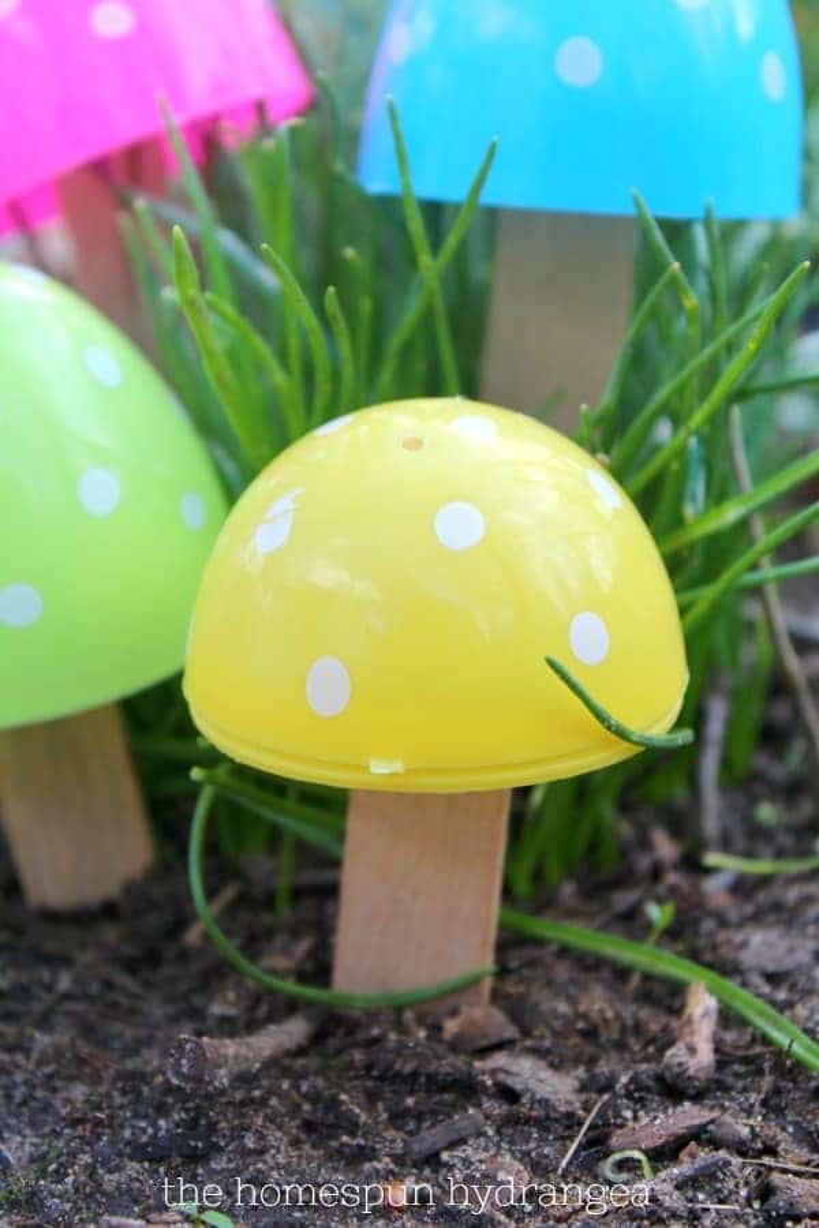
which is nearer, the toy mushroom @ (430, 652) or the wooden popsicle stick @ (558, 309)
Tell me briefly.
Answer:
the toy mushroom
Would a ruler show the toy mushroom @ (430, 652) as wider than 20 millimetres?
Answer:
Yes.
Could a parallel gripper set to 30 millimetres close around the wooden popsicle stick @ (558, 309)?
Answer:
Yes.
